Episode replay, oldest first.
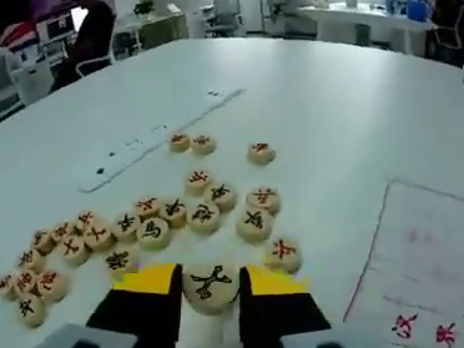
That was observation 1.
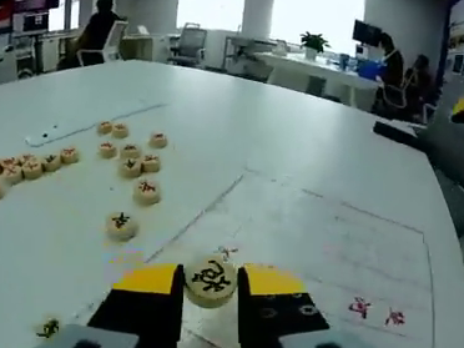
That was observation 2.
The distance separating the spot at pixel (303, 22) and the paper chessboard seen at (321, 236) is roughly 485 centimeters.
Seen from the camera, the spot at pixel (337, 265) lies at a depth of 21 centimeters.
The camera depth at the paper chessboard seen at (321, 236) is 24 centimeters.
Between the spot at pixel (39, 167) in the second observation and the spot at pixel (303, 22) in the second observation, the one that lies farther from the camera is the spot at pixel (303, 22) in the second observation.
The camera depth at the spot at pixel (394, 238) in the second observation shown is 25 centimeters.
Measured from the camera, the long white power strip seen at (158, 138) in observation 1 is 34 centimeters away.
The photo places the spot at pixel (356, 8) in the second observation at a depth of 353 centimeters.
